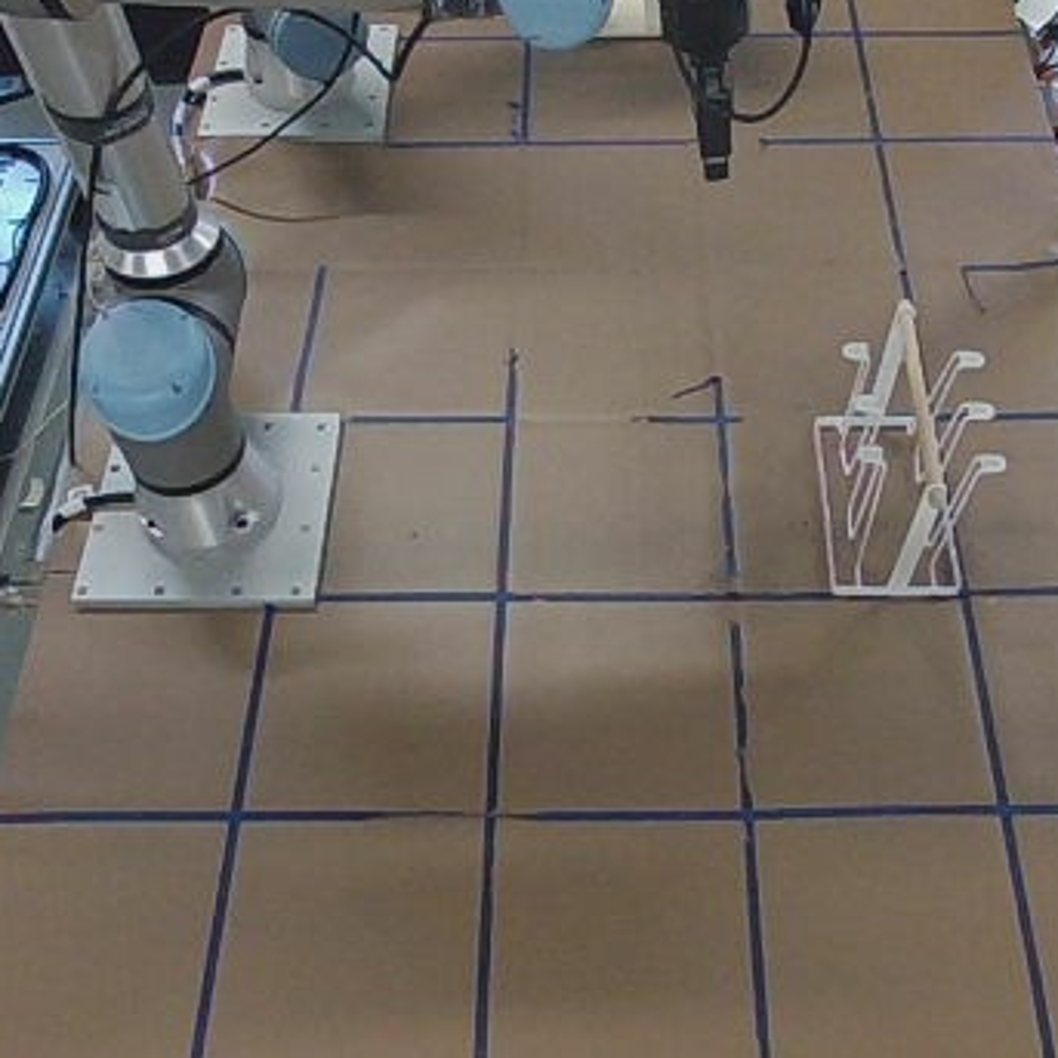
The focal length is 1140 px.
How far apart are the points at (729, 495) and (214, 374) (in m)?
0.539
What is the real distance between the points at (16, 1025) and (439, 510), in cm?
63.0
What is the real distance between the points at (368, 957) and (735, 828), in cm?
34.9
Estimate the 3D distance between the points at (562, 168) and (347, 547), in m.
0.646
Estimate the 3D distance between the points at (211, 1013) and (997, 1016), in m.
0.672
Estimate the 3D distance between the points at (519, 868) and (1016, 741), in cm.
48.8
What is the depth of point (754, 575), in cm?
119.0
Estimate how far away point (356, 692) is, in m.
1.131
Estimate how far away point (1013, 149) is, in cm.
152.1
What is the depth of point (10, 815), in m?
1.065
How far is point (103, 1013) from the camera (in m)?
0.977
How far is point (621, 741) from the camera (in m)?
1.100
